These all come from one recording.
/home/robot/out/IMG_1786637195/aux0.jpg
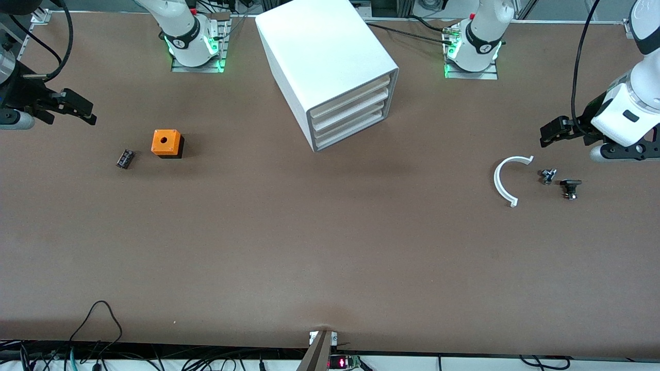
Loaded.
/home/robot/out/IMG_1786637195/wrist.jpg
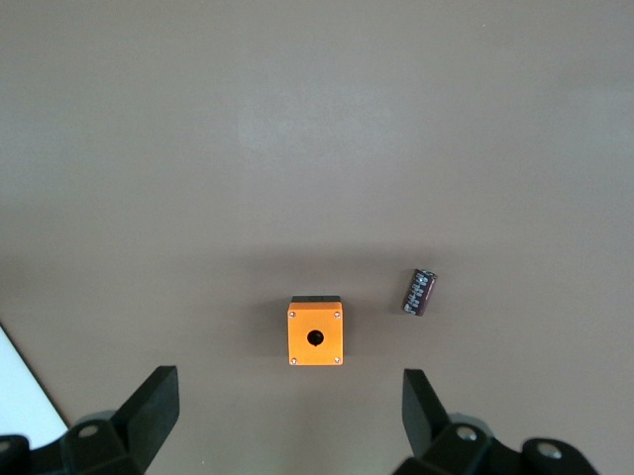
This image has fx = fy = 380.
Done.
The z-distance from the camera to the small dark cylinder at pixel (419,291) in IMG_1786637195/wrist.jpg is 52.4 centimeters.
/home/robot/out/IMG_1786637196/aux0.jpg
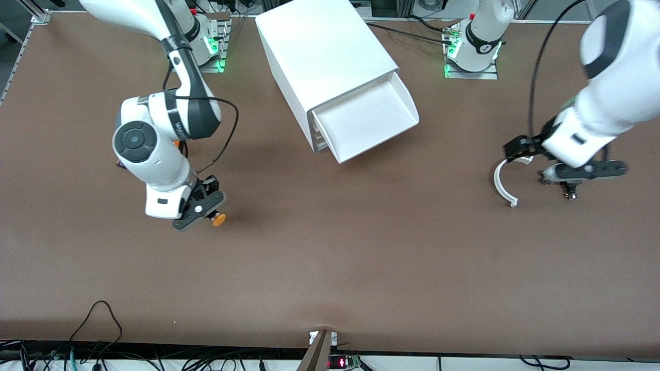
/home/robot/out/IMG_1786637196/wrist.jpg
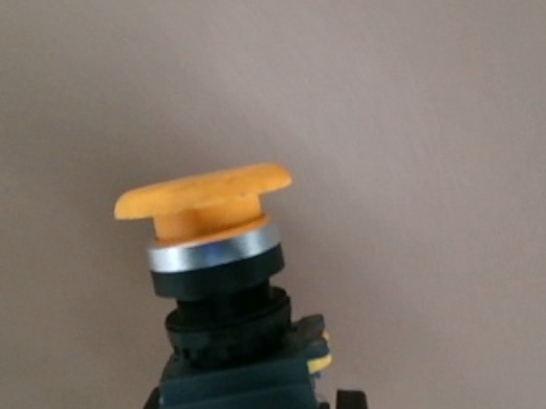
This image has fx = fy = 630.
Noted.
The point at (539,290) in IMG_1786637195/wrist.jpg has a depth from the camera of 54.7 centimeters.
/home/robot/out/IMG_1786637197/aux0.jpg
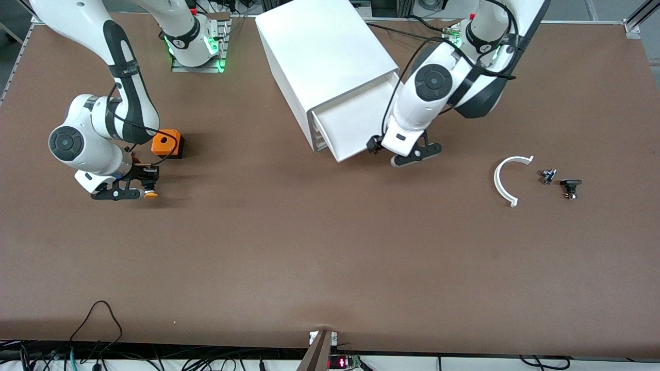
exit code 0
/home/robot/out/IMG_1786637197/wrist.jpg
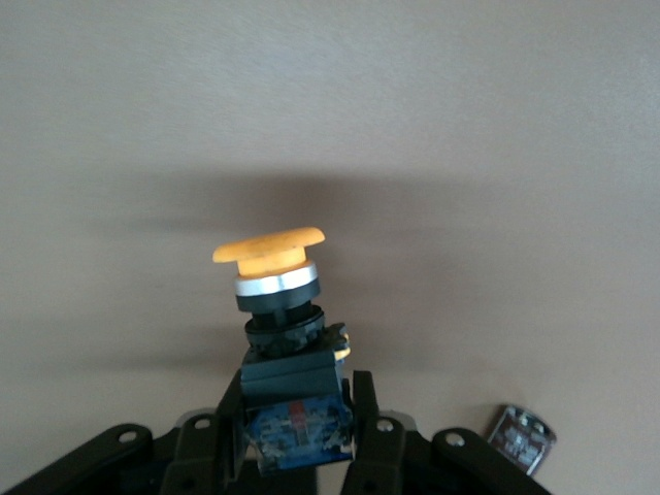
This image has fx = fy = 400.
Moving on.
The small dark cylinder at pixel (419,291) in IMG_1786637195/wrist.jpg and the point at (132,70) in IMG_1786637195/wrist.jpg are 49.0 centimeters apart.
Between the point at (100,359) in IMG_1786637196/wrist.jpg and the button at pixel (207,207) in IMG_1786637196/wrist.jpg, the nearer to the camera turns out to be the button at pixel (207,207) in IMG_1786637196/wrist.jpg.
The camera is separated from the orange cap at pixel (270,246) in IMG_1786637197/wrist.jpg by 13.3 centimeters.
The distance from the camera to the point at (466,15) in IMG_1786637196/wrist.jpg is 31.2 centimeters.
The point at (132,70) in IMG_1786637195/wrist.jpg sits 51.1 centimeters from the camera.
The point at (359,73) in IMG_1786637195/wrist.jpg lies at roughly 50.5 centimeters from the camera.
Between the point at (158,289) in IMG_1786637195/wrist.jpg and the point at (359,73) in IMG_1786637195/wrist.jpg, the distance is 41.5 centimeters.
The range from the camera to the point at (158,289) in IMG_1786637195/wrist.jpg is 55.9 centimeters.
